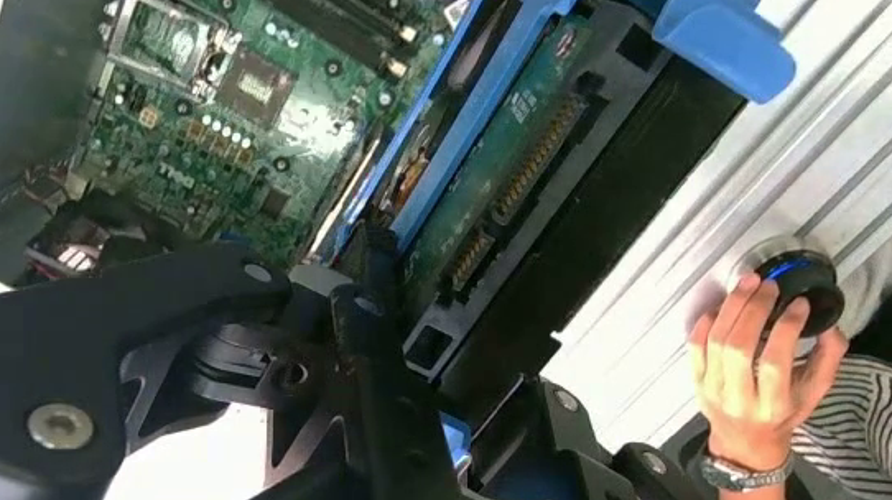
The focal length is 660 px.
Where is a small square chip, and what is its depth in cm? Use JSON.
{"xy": [257, 87], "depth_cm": 42.8}
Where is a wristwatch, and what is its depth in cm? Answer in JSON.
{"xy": [729, 477], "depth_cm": 57.2}
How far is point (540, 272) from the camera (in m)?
0.123
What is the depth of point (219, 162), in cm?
45.6
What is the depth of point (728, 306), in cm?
47.5
